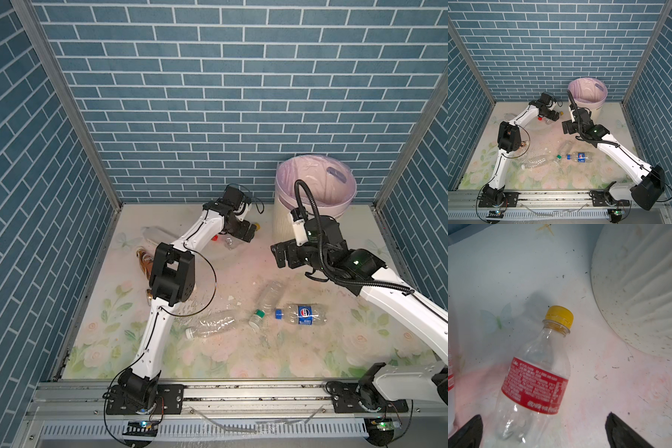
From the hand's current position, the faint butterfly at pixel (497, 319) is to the left.
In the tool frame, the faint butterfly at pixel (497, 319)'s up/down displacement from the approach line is 1.6 inches up.
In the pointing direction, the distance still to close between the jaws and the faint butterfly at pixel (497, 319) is 3.9 inches.
